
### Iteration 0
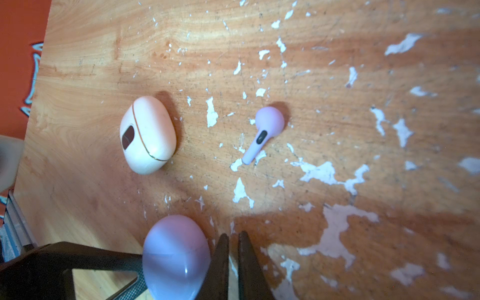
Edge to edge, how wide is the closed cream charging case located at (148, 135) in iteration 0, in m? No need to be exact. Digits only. 0.04

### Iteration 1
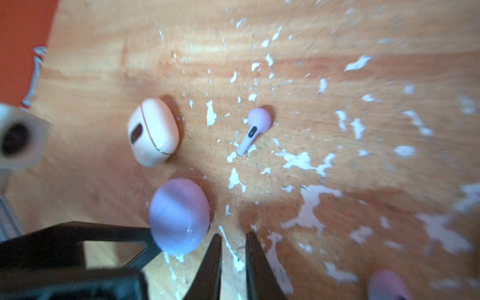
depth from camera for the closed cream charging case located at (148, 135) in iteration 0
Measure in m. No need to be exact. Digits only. 0.12
